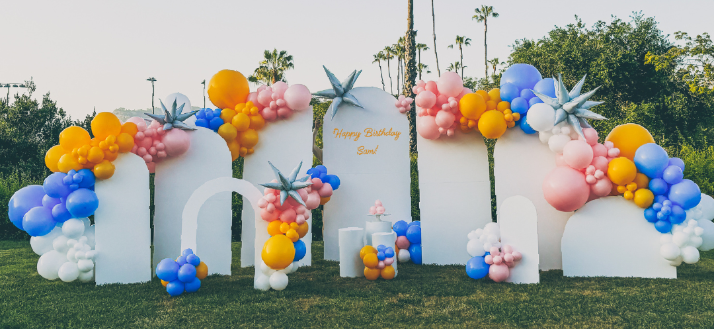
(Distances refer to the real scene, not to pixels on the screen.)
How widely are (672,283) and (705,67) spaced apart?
35.6 feet

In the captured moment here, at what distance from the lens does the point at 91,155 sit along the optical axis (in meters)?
5.44

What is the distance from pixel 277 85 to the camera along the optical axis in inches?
279

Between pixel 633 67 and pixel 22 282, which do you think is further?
pixel 633 67

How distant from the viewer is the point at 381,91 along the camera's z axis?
744cm

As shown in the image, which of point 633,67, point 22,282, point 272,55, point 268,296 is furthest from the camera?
point 272,55

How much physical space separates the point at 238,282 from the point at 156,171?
6.41 ft

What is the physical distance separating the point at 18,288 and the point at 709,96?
1903cm

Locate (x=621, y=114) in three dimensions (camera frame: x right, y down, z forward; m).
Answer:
(8.84, -1.66, 15.77)

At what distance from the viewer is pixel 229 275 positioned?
634cm

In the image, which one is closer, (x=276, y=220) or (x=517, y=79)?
(x=276, y=220)

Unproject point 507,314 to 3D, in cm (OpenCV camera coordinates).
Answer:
(135, 134, 424)

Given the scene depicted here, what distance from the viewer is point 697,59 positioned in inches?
542

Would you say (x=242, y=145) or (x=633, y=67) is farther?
(x=633, y=67)

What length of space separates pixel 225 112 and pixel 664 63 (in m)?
13.7

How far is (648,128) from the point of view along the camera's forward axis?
15258 mm

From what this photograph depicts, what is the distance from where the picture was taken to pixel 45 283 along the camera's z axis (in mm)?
5820

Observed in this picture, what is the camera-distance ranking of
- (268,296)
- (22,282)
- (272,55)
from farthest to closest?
(272,55) → (22,282) → (268,296)

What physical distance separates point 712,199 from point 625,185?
144 cm

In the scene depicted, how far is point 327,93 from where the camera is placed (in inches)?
285

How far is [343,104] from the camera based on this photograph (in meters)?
7.44

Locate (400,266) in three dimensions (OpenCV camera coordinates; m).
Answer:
(0.65, 1.50, 6.97)

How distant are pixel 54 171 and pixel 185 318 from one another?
294 centimetres
